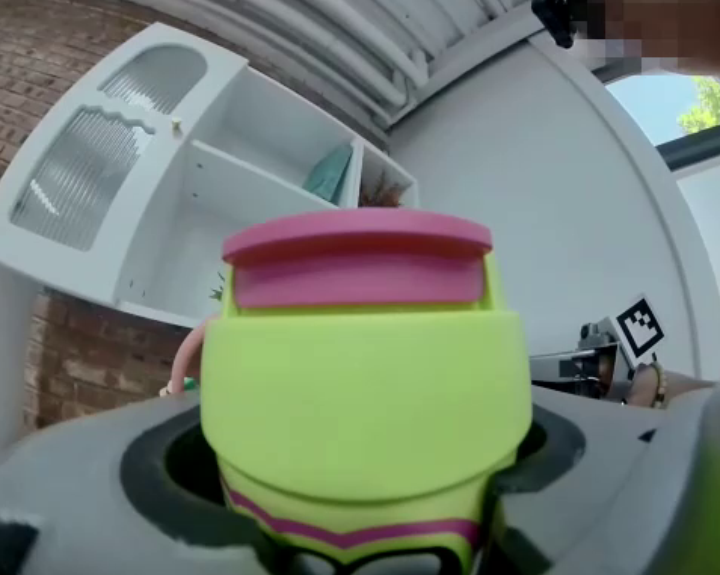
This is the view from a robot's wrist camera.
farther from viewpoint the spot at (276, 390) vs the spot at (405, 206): spot at (405, 206)
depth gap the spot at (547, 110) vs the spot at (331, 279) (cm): 55.8
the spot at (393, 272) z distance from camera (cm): 6.1
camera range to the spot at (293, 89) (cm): 91.7
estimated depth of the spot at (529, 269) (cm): 63.9
